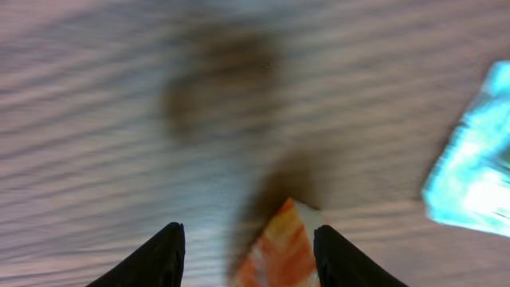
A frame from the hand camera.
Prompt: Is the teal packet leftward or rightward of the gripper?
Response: right

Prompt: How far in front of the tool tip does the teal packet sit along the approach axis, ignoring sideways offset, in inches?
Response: 1.4 inches

